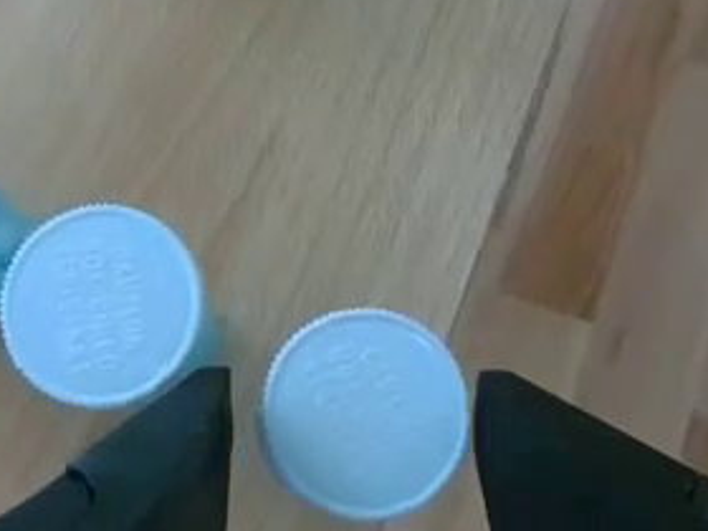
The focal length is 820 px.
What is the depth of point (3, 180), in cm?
16.9
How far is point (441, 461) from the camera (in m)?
0.098
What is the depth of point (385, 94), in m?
0.174
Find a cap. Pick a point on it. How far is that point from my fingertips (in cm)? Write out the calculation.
Where the fingertips would meet: pixel (369, 410), depth: about 11.0 cm
Cap: pixel (365, 413), depth: about 10.0 cm
Ahead = object depth - fingertip depth = 10.0 - 11.0 = -1.0 cm
Right of the fingertips: about -0.1 cm
Down from the fingertips: about -0.1 cm
Distance = sqrt(ahead^2 + right^2 + down^2) = sqrt((-1.0)^2 + (-0.1)^2 + (-0.1)^2) = 1.0 cm
